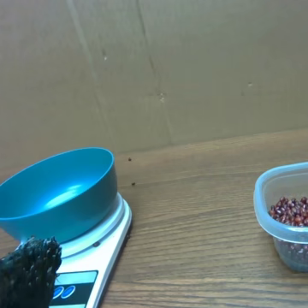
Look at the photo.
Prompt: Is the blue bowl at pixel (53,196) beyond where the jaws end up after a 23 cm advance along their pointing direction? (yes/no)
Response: Yes.

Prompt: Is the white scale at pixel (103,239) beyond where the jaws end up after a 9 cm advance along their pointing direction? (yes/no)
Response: Yes.

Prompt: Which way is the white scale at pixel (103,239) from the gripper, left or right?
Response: Easy: left.

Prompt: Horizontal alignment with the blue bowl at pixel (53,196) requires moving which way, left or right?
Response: I'm going with left.

